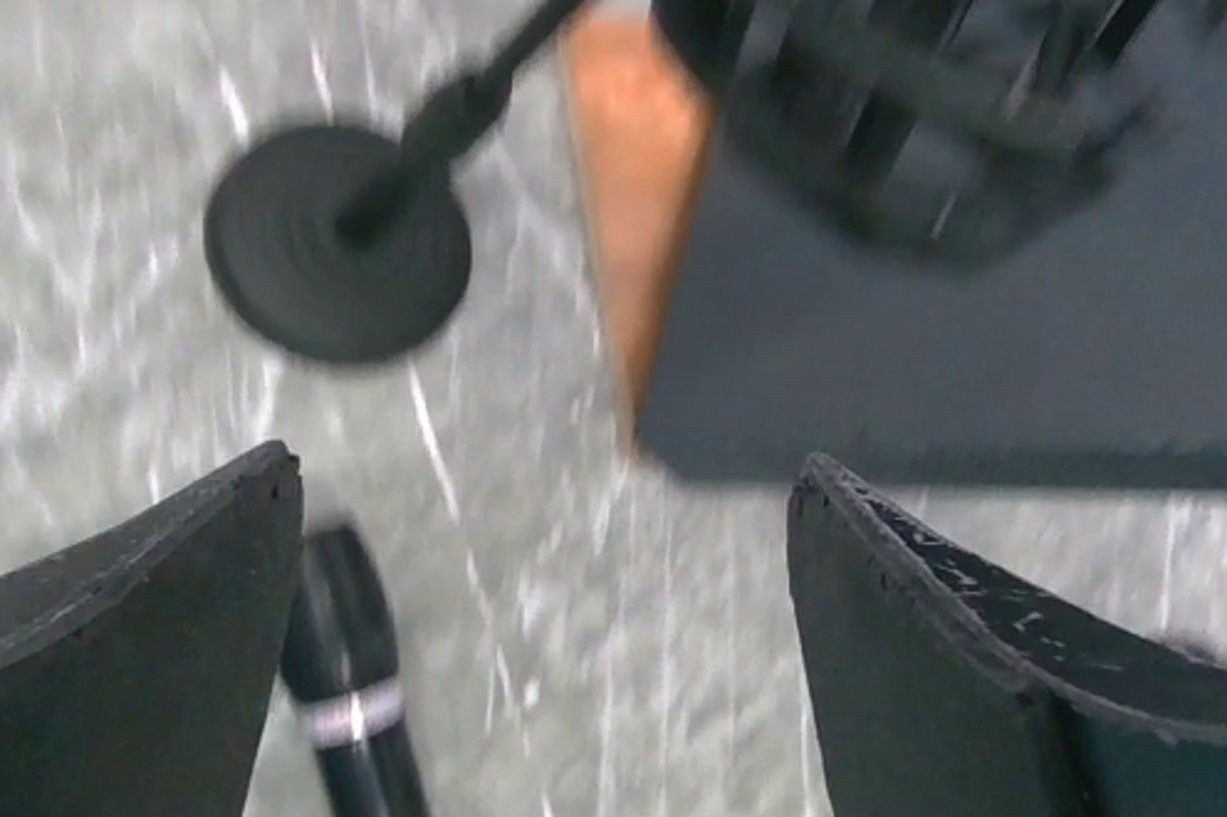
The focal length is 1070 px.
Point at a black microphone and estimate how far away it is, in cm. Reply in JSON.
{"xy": [340, 664], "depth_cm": 36.6}
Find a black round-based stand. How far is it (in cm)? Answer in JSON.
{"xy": [347, 298], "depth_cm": 42.3}
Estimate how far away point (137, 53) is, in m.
0.424
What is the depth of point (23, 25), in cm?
40.6
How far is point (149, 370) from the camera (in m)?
0.397
